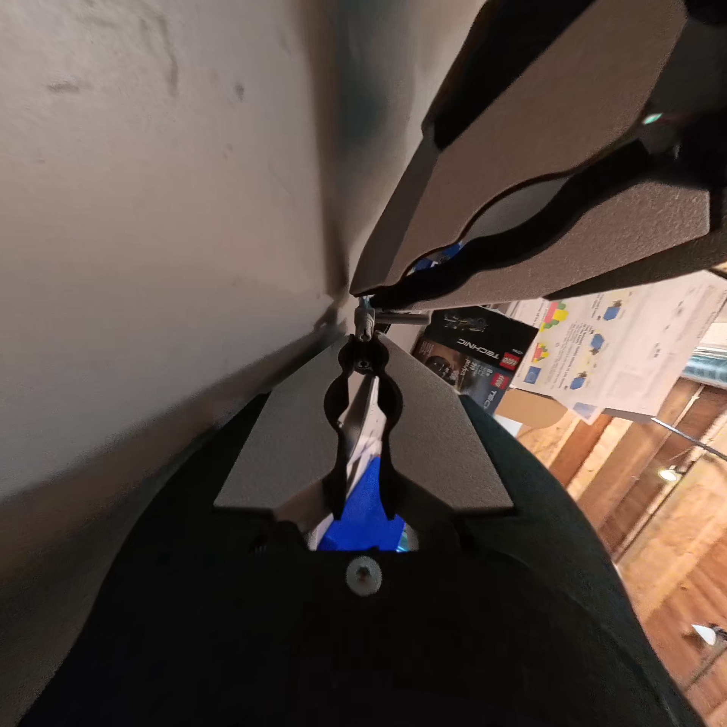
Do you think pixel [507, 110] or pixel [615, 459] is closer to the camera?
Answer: pixel [507, 110]
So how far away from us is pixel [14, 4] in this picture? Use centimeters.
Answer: 2.9
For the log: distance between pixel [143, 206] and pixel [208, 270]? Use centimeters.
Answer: 1.7
